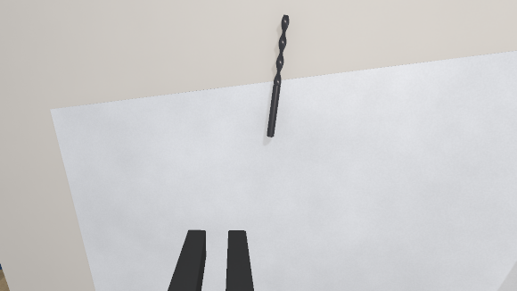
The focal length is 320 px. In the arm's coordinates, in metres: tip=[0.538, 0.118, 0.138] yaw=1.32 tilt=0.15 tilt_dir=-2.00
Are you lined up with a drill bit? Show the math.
Drill bit: pixel (277, 79)
Where the gripper would land: (238, 182)
Offset right in the image ≈ 0.020 m
Offset up in the image ≈ 0.057 m
Image right, in the arm's axes = (cos(yaw), sin(yaw)) = (cos(1.32), sin(1.32)) = (0.248, 0.969)
Image up, in the arm's axes = (-sin(yaw), cos(yaw)) = (-0.969, 0.248)
Move = offset right * image right + offset up * image up = 0.020 * (0.248, 0.969) + 0.057 * (-0.969, 0.248) = (-0.050, 0.034) m
Goal = tip + move = (0.538, 0.118) + (-0.050, 0.034) = (0.488, 0.152) m
Length of the move = sqrt((-0.050)^2 + 0.034^2) = 0.060 m
Lined up (within 0.02 m)? 0.060 >= 0.02, so no
